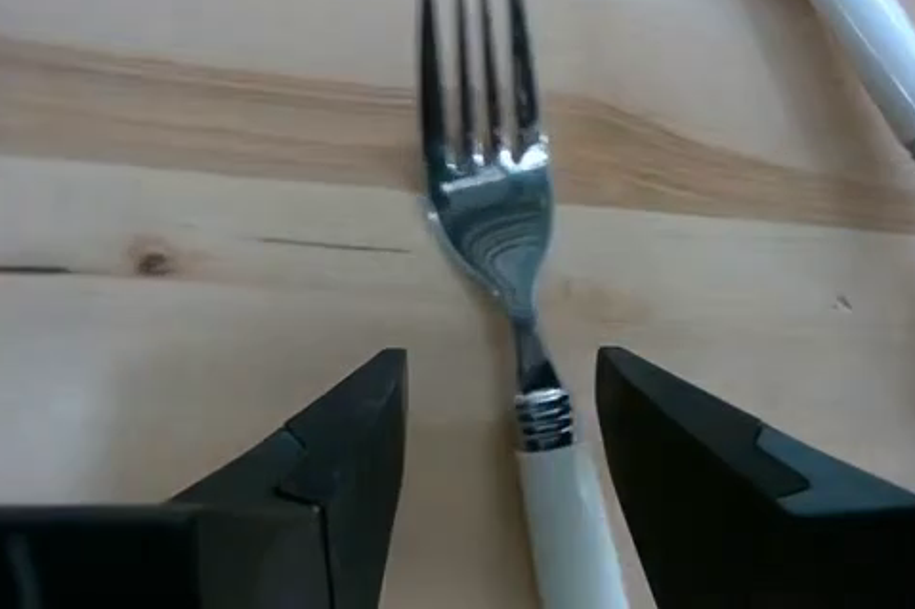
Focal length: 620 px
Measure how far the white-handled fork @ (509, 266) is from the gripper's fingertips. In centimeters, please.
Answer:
2.0 cm
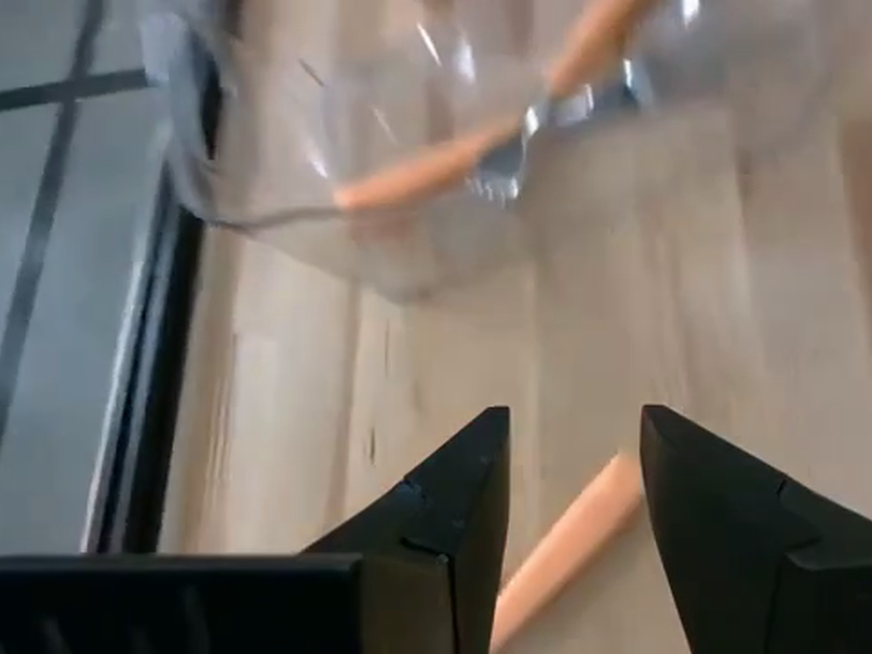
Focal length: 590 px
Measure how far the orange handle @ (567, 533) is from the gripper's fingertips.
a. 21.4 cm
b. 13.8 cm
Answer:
b
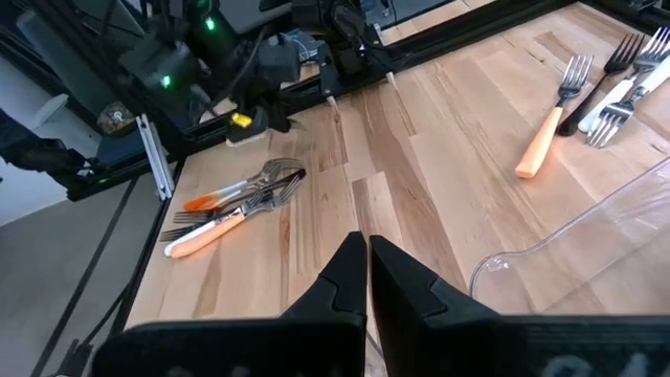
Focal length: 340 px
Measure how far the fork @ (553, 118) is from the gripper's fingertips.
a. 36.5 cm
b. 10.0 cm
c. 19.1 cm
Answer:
a
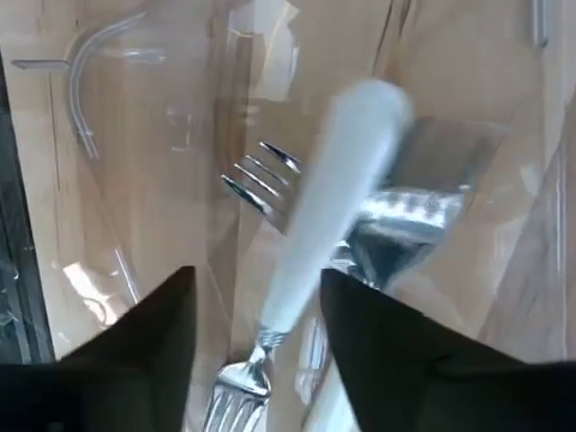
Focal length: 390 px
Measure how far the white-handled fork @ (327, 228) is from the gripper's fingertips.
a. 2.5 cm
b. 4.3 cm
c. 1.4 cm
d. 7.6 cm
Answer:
a
